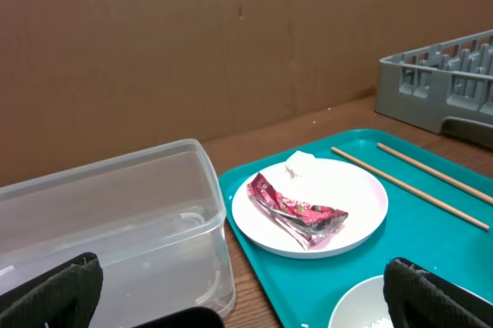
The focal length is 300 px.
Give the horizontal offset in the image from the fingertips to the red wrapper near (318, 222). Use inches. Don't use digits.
Right: three inches.
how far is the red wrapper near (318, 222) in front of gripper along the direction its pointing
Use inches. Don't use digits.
Eight inches.
